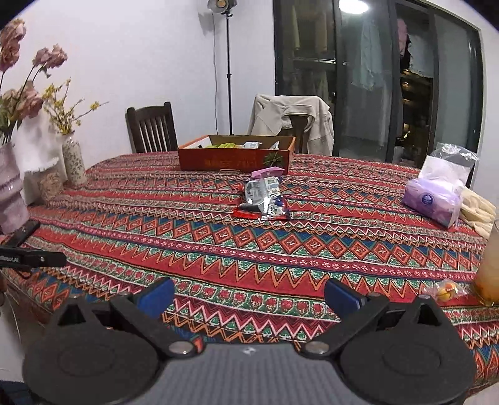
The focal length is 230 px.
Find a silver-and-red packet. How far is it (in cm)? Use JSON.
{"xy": [262, 199], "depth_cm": 41.5}
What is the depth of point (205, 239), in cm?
35.9
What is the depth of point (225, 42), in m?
1.53
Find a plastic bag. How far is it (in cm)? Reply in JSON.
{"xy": [433, 199], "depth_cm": 37.4}
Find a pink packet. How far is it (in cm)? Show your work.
Location: (269, 172)
Edge pixels: (251, 174), (284, 171)
Apparent span = sqrt((284 - 251)**2 + (174 - 171)**2) = 33 px
Physical span ~ 7.4 cm
Distance from the camera = focal length * physical span / apparent span = 230 * 7.4 / 33 = 51.6 cm
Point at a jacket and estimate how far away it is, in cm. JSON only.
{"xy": [318, 124], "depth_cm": 128.7}
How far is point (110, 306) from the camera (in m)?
0.08
